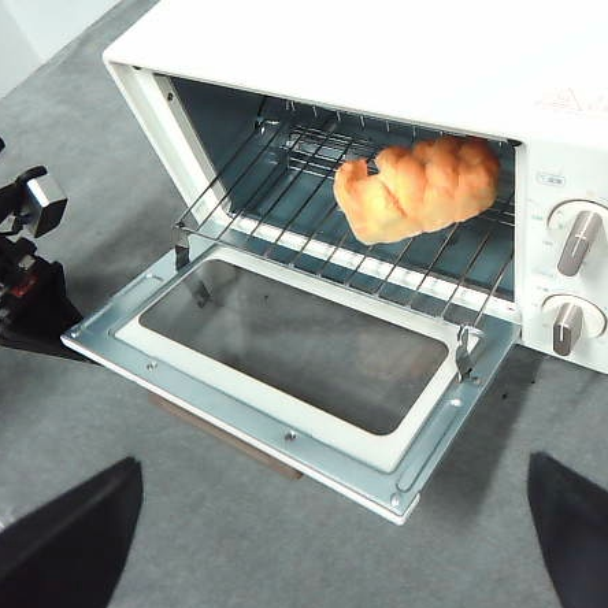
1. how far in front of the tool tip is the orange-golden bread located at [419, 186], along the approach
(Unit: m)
0.288 metres forward.
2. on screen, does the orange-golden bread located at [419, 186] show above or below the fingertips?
In the image, the orange-golden bread located at [419, 186] is above the fingertips.
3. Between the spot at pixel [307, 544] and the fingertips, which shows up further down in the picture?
In the picture, the spot at pixel [307, 544] appears further down.
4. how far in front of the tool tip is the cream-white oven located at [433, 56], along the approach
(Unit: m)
0.257 metres forward.
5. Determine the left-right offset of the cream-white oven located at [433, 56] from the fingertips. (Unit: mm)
Roughly 53 millimetres to the right for the cream-white oven located at [433, 56].
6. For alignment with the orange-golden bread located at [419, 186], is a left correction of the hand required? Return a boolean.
false
